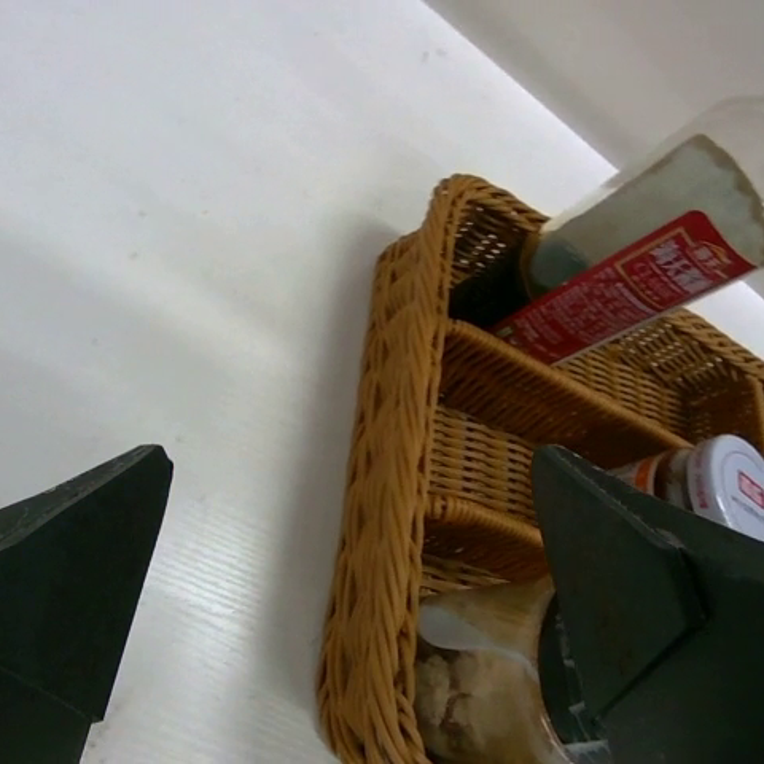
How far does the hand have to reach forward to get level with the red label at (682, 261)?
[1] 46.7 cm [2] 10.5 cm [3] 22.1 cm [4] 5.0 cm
[2] 10.5 cm
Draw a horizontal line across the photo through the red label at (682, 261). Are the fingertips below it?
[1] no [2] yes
[2] yes
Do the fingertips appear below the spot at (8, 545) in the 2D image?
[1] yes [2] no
[2] no
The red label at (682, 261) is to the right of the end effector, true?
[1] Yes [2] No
[1] Yes
